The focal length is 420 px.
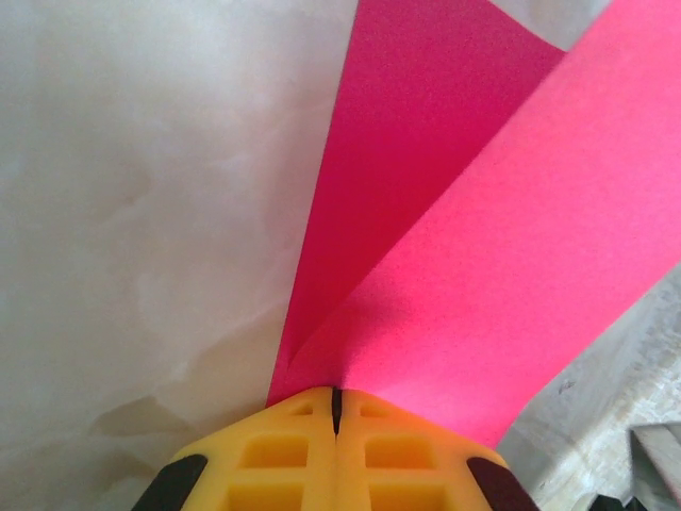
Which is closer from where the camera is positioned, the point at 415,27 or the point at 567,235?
the point at 415,27

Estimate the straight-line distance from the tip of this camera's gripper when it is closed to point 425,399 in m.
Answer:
0.034

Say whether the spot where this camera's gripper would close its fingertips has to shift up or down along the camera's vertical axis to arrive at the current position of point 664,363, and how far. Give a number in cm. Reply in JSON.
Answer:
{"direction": "down", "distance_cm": 3.6}

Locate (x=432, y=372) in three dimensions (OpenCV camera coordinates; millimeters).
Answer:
(27, 31, 113)

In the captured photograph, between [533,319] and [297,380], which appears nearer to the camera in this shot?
[297,380]

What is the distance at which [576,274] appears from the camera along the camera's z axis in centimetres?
13.3

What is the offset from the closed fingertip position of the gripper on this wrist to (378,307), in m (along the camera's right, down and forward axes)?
(0.009, -0.024, -0.003)

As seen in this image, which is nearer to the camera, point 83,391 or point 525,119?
point 83,391

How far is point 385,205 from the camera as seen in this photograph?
3.24 inches

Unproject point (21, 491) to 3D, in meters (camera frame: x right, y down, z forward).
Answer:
(-0.047, 0.035, 0.062)

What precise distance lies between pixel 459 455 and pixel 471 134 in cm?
6.1

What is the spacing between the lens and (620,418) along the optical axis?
10.22 inches

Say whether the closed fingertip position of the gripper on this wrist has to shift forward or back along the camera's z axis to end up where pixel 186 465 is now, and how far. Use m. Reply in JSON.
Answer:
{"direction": "back", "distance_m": 0.033}

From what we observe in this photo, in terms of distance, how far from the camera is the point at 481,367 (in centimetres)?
12.7

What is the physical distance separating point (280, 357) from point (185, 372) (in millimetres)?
18

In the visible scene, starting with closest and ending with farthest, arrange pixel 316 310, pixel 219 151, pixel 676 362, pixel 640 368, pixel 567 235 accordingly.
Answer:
pixel 219 151 < pixel 316 310 < pixel 567 235 < pixel 640 368 < pixel 676 362

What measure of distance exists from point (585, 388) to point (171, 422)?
19.8cm

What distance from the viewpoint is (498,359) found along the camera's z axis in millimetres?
132

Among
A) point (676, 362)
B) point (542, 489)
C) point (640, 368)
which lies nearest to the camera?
point (542, 489)

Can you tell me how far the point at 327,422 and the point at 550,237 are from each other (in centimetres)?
8.4

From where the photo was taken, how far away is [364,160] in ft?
0.249

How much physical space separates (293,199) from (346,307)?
0.088 feet

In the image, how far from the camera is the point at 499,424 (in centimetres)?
15.1

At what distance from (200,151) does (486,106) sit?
60mm

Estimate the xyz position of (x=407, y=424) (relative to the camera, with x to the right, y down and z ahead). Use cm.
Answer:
(1.3, 2.9, 7.3)

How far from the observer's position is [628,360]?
224mm

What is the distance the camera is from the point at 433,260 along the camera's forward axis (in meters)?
0.095
